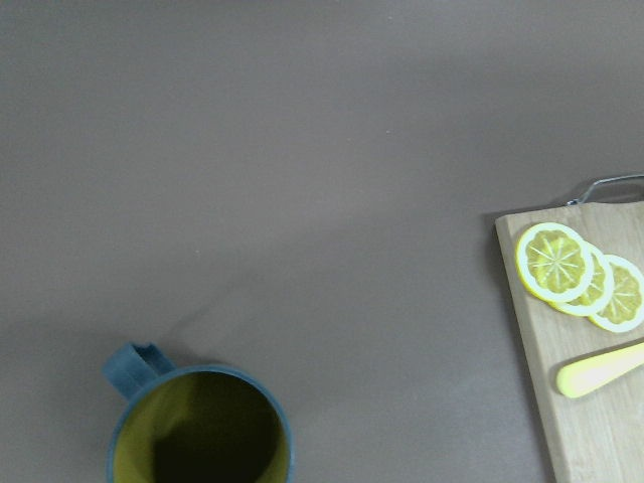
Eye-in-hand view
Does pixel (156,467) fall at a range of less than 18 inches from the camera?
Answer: Yes
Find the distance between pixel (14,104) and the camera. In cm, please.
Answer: 31.9 centimetres
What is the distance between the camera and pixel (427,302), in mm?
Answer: 341 millimetres
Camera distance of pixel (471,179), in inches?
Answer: 14.5 inches
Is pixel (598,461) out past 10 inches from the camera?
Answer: Yes
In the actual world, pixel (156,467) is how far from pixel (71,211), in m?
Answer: 0.173 metres
